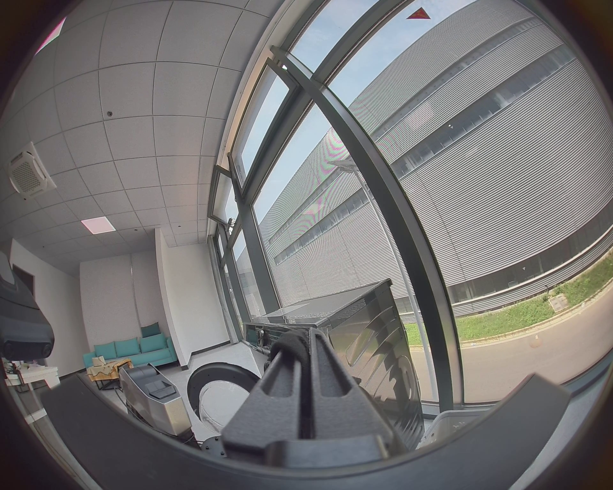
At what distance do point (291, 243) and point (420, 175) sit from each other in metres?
1.06

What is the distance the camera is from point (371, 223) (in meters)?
0.79

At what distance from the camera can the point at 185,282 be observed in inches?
145.09

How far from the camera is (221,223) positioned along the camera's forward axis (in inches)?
125.03

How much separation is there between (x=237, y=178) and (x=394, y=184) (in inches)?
77.85

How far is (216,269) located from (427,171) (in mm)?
4703

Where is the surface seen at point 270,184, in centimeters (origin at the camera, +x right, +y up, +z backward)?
(-36.8, 61.7, -161.2)

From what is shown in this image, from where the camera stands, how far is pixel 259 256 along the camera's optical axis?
1823mm

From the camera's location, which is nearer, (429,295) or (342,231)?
(429,295)

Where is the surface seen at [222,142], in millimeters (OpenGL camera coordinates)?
(-1126, 1388, -1867)

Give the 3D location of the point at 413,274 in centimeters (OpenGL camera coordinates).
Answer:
(36.7, -10.1, -50.8)

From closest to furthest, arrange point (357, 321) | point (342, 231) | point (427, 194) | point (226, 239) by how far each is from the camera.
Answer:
point (357, 321) < point (427, 194) < point (342, 231) < point (226, 239)

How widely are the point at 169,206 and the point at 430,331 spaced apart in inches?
150.17

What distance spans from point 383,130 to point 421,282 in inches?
27.08

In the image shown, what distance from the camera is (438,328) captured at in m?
0.44

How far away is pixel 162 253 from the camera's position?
9.947 ft

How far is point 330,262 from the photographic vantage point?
1.06 meters

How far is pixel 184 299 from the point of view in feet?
11.50

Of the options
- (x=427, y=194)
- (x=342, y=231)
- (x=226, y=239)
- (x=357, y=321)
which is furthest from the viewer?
(x=226, y=239)

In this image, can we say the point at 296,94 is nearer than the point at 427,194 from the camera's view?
No

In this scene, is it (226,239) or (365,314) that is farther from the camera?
(226,239)

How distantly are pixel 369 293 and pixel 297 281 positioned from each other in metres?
0.98

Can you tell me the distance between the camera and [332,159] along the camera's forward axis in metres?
0.93
